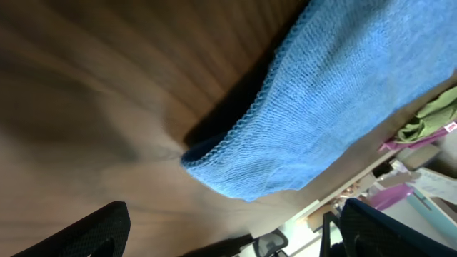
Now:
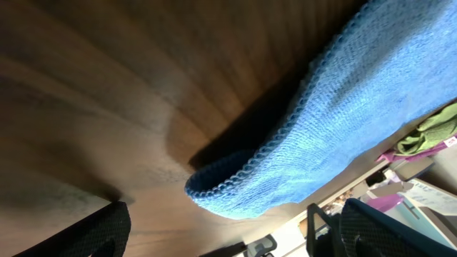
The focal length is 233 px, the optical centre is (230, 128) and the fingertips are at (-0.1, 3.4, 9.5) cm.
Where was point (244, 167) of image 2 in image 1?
[225, 138]
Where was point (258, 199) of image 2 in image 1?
[251, 178]
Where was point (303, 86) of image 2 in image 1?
[269, 69]
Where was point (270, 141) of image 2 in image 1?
[245, 115]
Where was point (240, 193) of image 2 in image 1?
[230, 167]
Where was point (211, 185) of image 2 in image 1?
[200, 155]
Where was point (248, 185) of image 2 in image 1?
[237, 161]
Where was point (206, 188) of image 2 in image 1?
[196, 158]
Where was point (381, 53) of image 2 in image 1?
[343, 40]
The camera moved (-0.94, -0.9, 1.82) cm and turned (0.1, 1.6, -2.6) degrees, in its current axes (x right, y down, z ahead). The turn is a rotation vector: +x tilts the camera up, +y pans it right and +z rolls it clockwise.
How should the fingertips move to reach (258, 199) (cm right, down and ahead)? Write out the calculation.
In image 1: (251, 178)
Lens distortion: small
Corrected for the turn = (251, 178) rotated by (-0.1, -1.6, 2.6) degrees = (242, 179)
Disparity in y = 179 − 199 = -20 px
Pixels from centre = 179 − 128 = 51 px
Depth = (focal length × move down − pixels from centre × move ahead) / disparity = (233 × (-0.9) − 51 × 1.82) / (-20) = (-209.7 − 92.82) / (-20) = -302.52 / (-20) = 15.1 cm
Right of the camera = (x − centre x) × depth / focal length = (258 − 230) × 15.1 / 233 = 1.8 cm
Down from the camera = (y − centre y) × depth / focal length = (199 − 128) × 15.1 / 233 = 4.6 cm
From the fingertips = (right, down, depth) − fingertips = (1.8, 4.6, 15.1) − (-0.1, 3.4, 9.5) = (1.9, 1.2, 5.6) cm
Between the fingers? no
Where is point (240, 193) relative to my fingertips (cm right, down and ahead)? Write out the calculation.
In image 1: (230, 167)
Lens distortion: small
Corrected for the turn = (230, 167) rotated by (-0.1, -1.6, 2.6) degrees = (222, 167)
Disparity in y = 167 − 193 = -26 px
Pixels from centre = 167 − 128 = 39 px
Depth = (focal length × move down − pixels from centre × move ahead) / disparity = (233 × (-0.9) − 39 × 1.82) / (-26) = (-209.7 − 70.98) / (-26) = -280.68 / (-26) = 10.8 cm
Right of the camera = (x − centre x) × depth / focal length = (240 − 230) × 10.8 / 233 = 0.5 cm
Down from the camera = (y − centre y) × depth / focal length = (193 − 128) × 10.8 / 233 = 3.0 cm
From the fingertips = (right, down, depth) − fingertips = (0.5, 3.0, 10.8) − (-0.1, 3.4, 9.5) = (0.6, -0.4, 1.3) cm
Between the fingers? maybe
